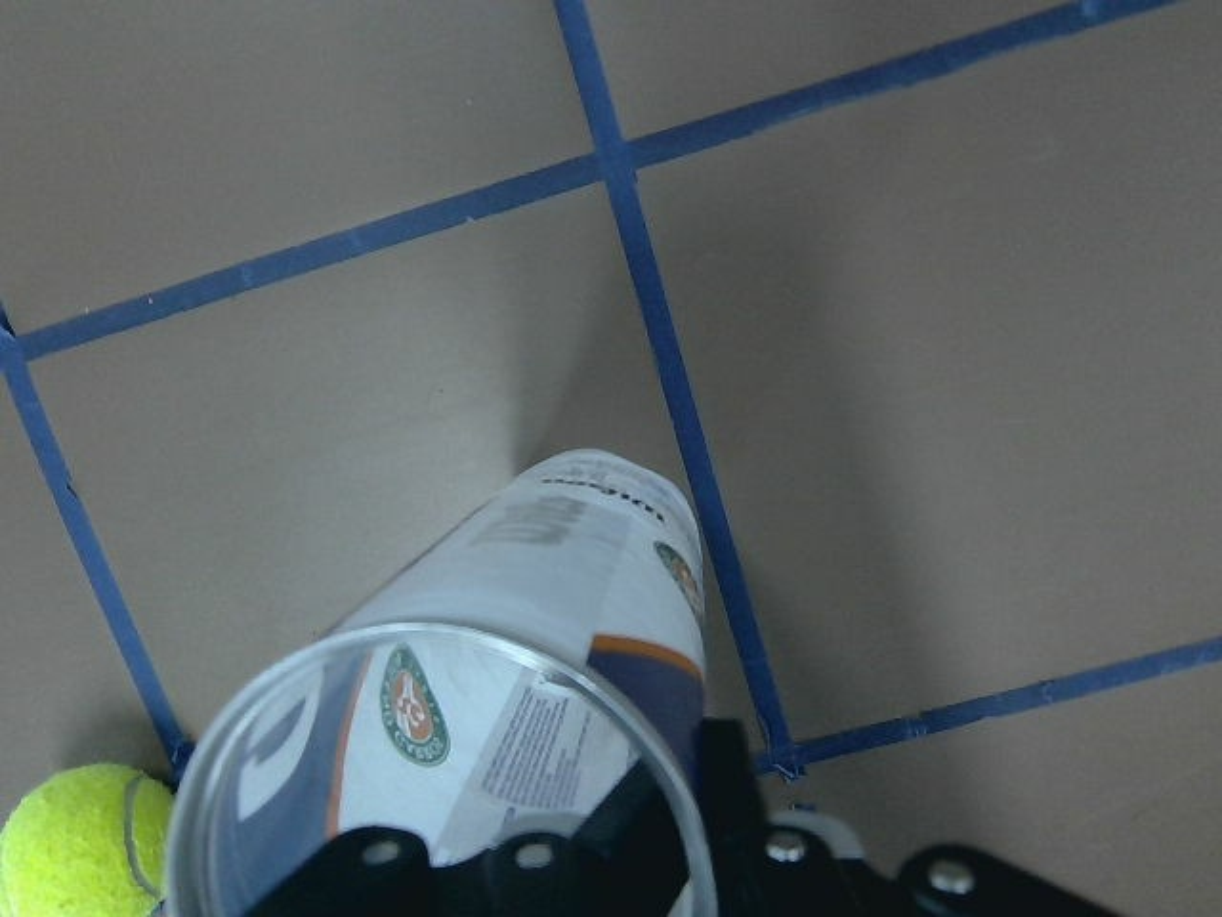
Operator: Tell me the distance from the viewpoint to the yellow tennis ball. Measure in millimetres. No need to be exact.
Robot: Around 316 millimeters.
